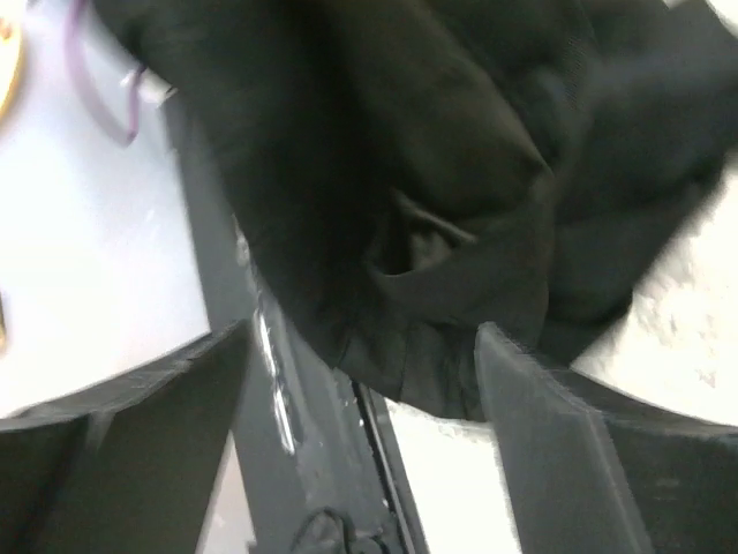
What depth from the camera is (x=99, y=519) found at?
7.1 cm

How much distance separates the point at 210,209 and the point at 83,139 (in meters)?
0.237

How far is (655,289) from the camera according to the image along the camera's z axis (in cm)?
28.7

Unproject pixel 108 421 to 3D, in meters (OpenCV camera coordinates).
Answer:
(-0.043, 0.023, 0.071)

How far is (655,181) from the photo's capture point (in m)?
0.265

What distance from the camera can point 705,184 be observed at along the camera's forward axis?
273mm

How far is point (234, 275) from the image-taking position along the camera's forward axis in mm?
407

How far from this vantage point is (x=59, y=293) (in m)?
0.493

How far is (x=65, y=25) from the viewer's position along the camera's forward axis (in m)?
0.598

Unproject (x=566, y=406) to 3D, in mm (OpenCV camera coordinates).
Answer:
(33, 23, 79)

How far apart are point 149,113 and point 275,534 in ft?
1.455

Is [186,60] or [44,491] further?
[186,60]

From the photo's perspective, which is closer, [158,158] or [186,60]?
[186,60]

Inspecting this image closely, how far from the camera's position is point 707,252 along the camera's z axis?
281 millimetres

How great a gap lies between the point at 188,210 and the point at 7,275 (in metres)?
0.280

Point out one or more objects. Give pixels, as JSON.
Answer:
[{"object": "skirt", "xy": [404, 173]}]

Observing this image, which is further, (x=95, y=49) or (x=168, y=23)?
(x=95, y=49)

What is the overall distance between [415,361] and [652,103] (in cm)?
21.3
